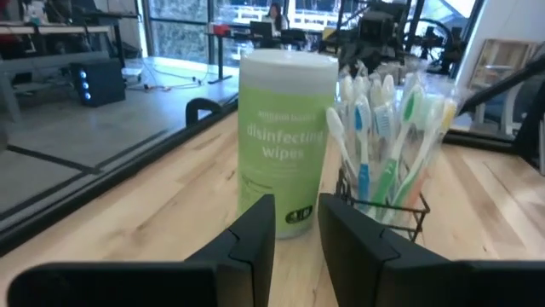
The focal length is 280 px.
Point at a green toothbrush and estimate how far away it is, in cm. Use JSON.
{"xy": [388, 176], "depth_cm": 25.1}
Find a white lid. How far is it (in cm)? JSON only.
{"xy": [288, 72], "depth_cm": 25.5}
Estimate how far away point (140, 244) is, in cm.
32.2
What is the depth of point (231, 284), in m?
0.037
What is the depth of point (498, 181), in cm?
52.0
